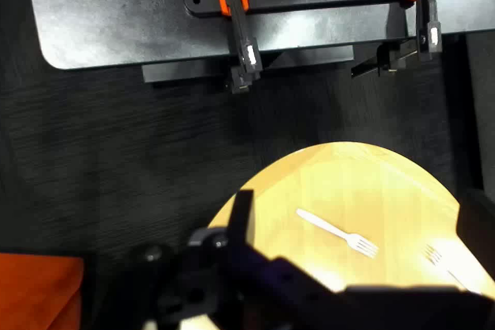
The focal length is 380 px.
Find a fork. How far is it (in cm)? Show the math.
Position in the image: (360, 244)
Edges: (303, 209), (376, 254)
Size in pixels = sqrt((376 - 303)**2 + (254 - 209)**2) = 86 px
Actual size ~ 16.0 cm
Distance = focal length * actual size / size in pixels = 380 * 16.0 / 86 = 70.7 cm
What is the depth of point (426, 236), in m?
0.705
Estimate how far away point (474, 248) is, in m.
0.147
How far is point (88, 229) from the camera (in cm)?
107.6
